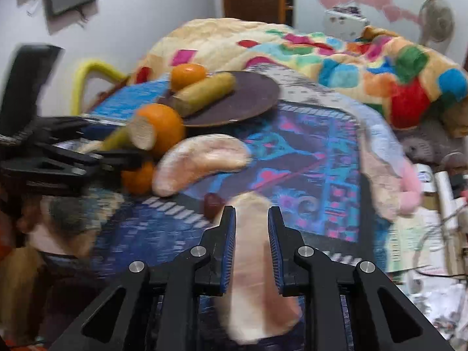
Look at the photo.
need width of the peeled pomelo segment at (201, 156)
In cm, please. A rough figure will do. roughly 4 cm
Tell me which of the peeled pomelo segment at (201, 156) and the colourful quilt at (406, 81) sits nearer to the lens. the peeled pomelo segment
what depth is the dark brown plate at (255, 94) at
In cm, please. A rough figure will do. roughly 30 cm
